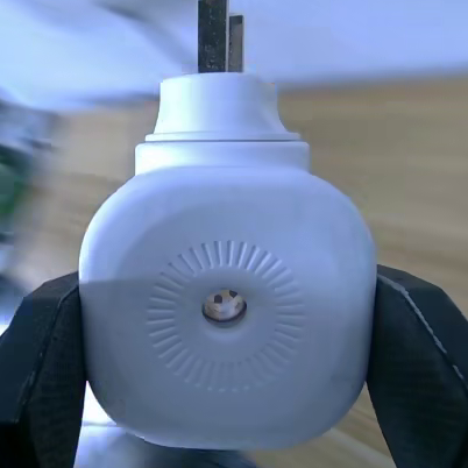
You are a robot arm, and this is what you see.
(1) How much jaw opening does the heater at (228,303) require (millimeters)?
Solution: About 51 millimeters
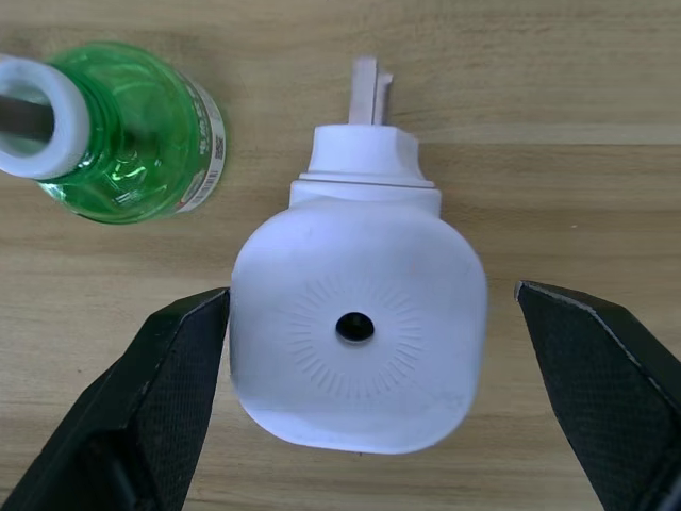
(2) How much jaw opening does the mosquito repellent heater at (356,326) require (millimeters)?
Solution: About 50 millimeters
